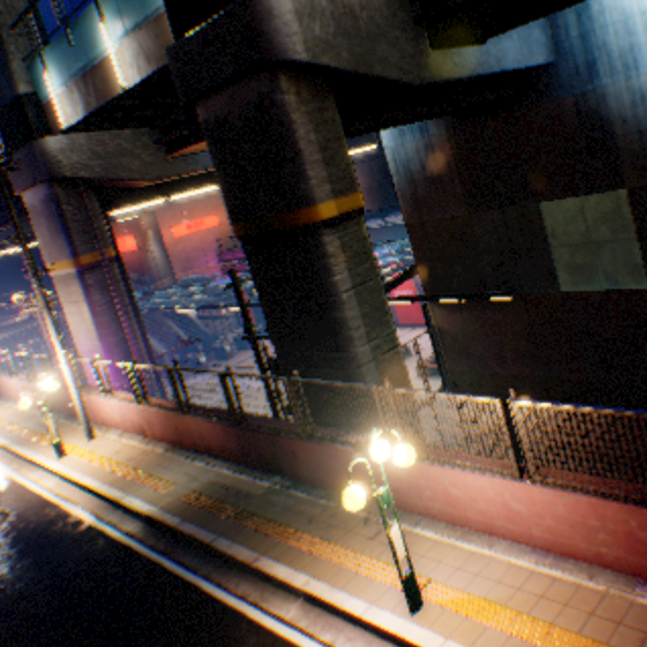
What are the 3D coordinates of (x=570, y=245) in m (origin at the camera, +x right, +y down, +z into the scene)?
(7.73, -2.44, 19.28)

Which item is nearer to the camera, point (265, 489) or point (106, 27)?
point (265, 489)

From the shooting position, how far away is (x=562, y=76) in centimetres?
1727

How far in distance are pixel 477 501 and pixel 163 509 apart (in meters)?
7.34

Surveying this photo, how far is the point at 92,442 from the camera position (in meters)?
20.7

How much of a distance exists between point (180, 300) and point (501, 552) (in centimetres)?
5397

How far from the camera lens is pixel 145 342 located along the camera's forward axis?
25865mm

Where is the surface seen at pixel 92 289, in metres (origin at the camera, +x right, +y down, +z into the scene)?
(-7.92, -1.39, 24.61)

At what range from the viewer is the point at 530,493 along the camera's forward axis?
8.76 meters

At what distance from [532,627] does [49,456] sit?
641 inches

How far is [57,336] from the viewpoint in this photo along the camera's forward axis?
20.3 metres

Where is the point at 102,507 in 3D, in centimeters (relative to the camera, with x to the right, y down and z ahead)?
(-474, 393, 1633)

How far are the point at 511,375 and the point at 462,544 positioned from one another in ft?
47.1

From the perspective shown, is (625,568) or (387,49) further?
(387,49)

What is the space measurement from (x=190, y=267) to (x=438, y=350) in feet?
124

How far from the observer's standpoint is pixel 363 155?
237 ft

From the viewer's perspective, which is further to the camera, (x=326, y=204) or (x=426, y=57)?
(x=426, y=57)

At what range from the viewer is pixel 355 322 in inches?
539

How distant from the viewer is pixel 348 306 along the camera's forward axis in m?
13.6

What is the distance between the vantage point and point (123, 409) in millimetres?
20175

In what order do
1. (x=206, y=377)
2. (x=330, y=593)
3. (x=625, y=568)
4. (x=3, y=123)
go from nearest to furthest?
(x=625, y=568), (x=330, y=593), (x=3, y=123), (x=206, y=377)

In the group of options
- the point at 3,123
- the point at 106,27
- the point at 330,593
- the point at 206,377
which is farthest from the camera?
the point at 206,377

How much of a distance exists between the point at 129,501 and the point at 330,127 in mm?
9134
